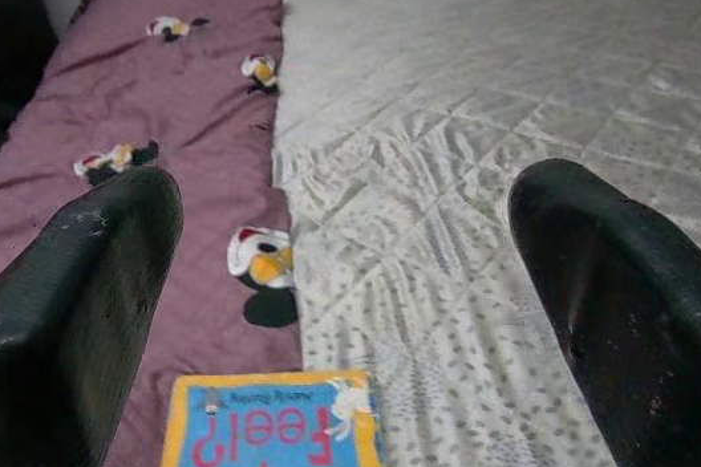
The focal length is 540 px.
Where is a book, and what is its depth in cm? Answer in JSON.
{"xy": [263, 427], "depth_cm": 42.7}
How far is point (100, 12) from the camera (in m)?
1.181
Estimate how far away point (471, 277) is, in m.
0.552
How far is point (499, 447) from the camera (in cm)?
41.4
